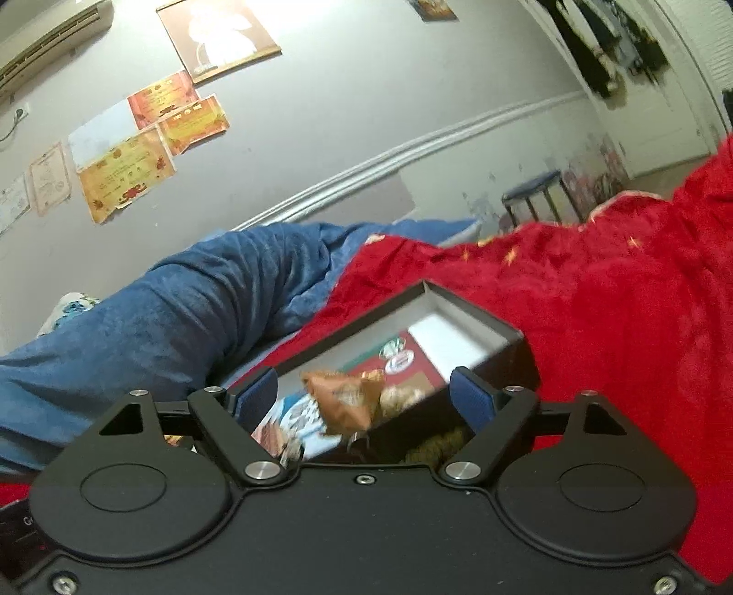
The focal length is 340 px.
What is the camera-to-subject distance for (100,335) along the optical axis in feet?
1.581

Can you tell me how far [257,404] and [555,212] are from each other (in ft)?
4.676

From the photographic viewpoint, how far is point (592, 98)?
79.91 inches

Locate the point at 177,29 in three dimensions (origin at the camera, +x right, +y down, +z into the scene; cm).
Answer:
(-89.0, -122.7, 107.9)

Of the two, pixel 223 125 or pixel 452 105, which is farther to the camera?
pixel 452 105

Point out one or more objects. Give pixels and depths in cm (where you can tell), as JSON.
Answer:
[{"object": "red blanket", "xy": [619, 321], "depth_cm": 17.8}, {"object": "open box", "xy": [463, 316]}, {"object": "snack packet", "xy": [344, 398], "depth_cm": 20.2}]

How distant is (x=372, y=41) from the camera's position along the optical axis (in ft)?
4.614

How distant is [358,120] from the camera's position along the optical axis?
1.355 m

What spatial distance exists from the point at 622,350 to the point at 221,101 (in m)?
1.482

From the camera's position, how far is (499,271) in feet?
1.320

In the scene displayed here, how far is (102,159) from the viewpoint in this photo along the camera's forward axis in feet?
3.242

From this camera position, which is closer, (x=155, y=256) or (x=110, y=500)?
(x=110, y=500)

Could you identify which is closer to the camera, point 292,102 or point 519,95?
point 292,102

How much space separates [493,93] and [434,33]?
0.500m

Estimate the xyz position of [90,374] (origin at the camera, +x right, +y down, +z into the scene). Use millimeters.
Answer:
(-484, 152, 445)

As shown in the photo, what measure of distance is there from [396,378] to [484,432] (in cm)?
22.5

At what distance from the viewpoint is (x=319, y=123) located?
129.8 centimetres

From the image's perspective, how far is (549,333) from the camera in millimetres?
220
